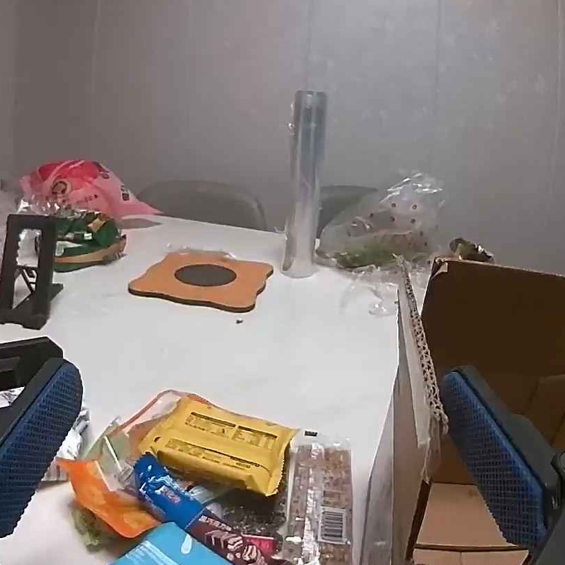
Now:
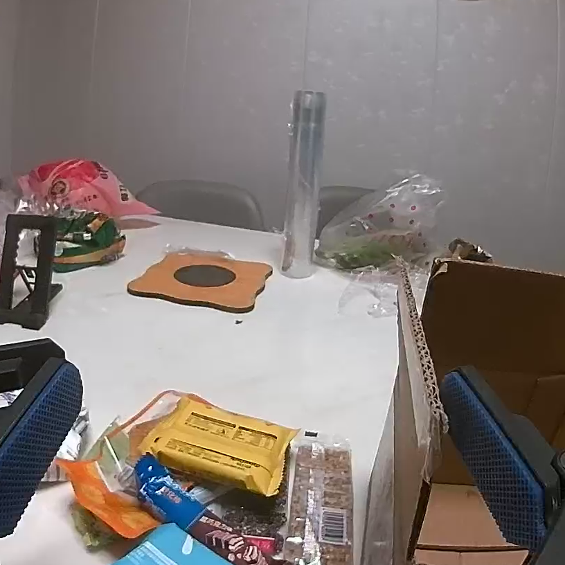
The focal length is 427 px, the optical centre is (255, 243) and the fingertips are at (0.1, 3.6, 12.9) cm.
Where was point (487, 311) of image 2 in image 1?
[490, 308]
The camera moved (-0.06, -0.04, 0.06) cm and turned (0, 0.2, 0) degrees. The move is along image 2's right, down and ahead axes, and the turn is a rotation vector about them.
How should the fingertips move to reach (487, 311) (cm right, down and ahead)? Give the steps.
In image 1: (490, 308)
Lens distortion: too large to triangulate
Depth ≈ 22.3 cm
Right of the camera ≈ 13.7 cm
Down from the camera ≈ 4.0 cm
Offset = (right, down, depth) − fingertips = (13.7, 4.0, 22.3) − (0.1, 3.6, 12.9) = (13.6, 0.4, 9.4) cm
Between the fingers? no
